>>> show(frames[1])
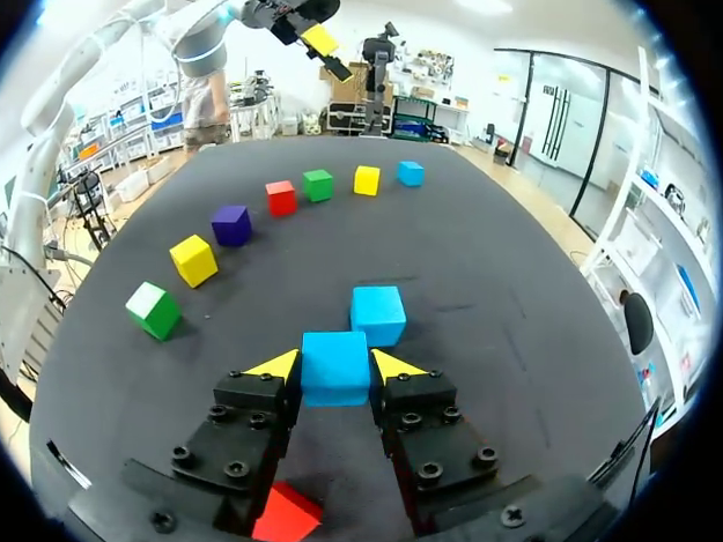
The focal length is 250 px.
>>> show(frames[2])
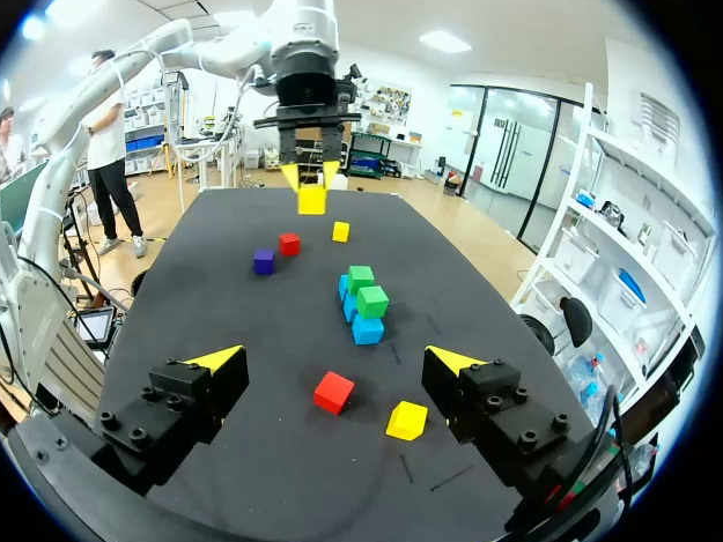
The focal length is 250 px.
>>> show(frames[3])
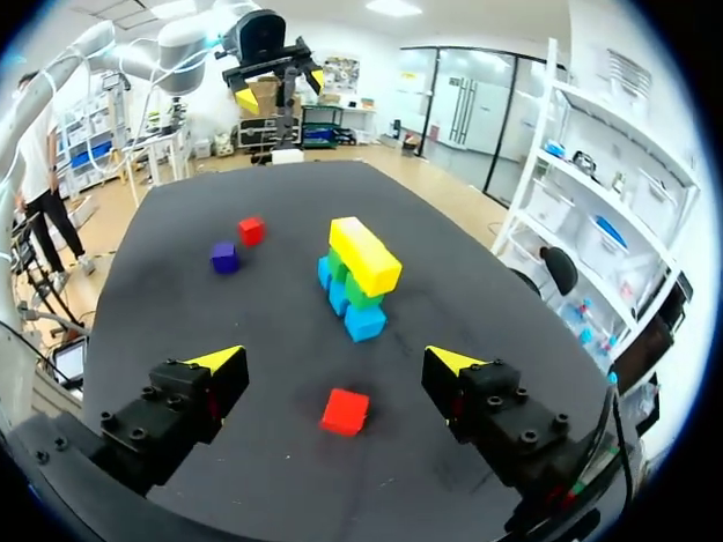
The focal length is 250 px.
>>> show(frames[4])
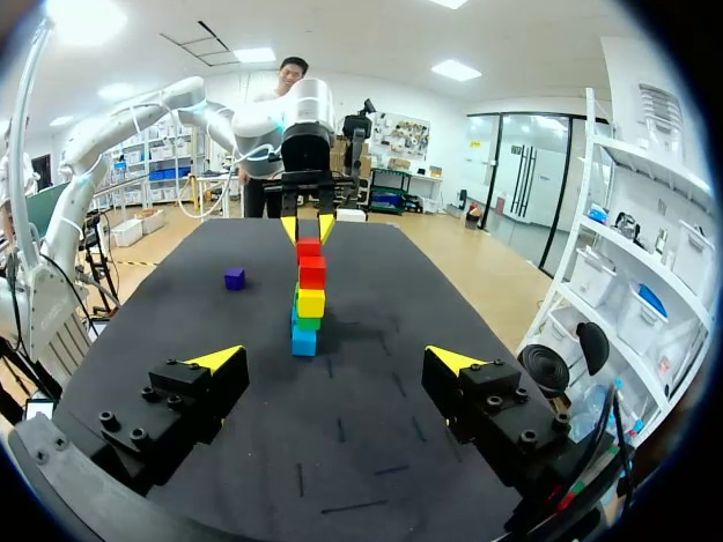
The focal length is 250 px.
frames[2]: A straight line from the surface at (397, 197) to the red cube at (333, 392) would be 29.7 inches long.
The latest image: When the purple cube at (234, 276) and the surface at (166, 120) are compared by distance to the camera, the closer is the purple cube at (234, 276).
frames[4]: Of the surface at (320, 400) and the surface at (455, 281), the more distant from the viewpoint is the surface at (455, 281).
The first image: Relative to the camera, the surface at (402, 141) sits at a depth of 22.3 inches.
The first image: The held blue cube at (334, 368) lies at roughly 3.9 inches from the camera.
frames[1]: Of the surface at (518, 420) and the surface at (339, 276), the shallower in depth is the surface at (518, 420).
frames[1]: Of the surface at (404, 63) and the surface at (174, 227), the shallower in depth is the surface at (174, 227).
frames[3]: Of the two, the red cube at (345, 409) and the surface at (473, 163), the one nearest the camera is the red cube at (345, 409).
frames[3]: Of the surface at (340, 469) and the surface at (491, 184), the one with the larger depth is the surface at (491, 184).
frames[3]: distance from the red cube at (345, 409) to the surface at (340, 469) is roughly 2.3 inches
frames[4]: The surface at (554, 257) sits 104.2 inches from the camera.
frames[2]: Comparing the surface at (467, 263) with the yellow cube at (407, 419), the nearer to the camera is the yellow cube at (407, 419).
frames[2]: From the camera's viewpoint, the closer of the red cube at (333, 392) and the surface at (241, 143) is the red cube at (333, 392).
